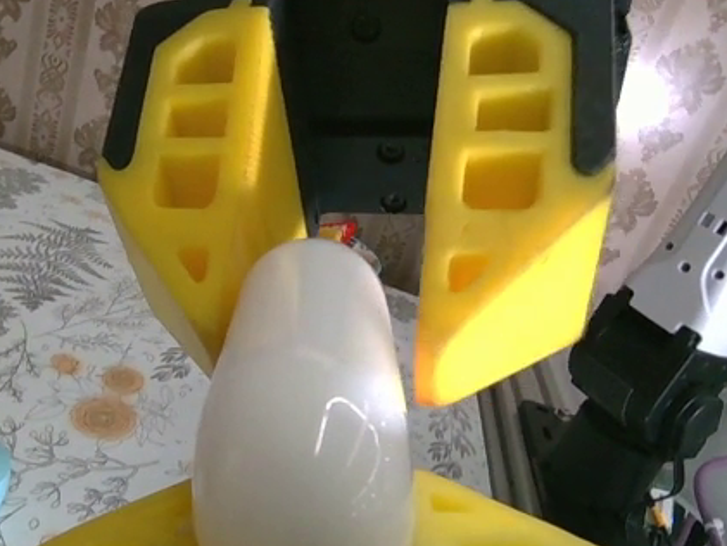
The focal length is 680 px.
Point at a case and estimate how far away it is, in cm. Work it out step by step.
Position in the image: (306, 438)
Opposite edges: (195, 458), (410, 458)
Apparent span = 410 - 195 = 215 px
True span ≈ 2.0 cm
Depth = focal length * true span / apparent span = 680 * 2.0 / 215 = 6.3 cm
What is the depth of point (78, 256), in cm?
57.3
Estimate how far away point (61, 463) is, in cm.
36.4
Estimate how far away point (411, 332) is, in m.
0.633
